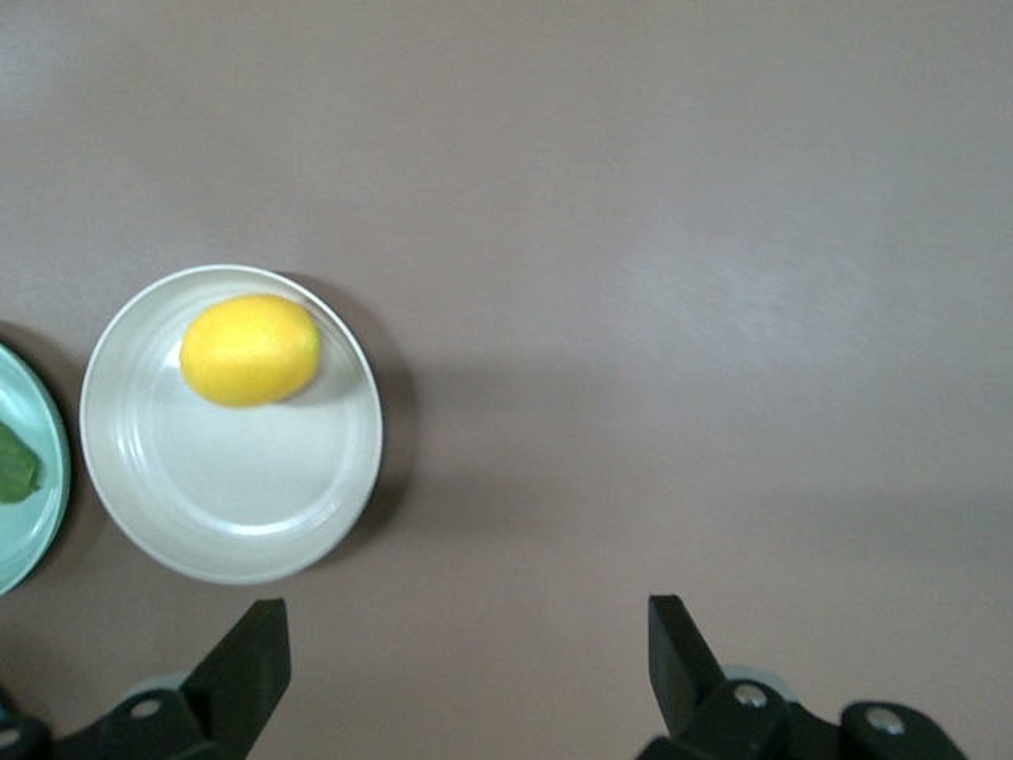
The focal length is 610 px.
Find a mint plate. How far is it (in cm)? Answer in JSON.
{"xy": [41, 494], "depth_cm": 41.1}
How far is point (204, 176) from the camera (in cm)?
39.9
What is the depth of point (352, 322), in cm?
39.5
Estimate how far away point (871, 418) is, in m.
0.364
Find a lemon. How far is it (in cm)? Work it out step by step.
Location: (250, 349)
Endpoints: (179, 351), (320, 351)
Size in pixels = 320 - 179 = 141 px
Physical size ≈ 7.6 cm
Depth = focal length × physical size / size in pixels = 610 × 7.6 / 141 = 32.9 cm
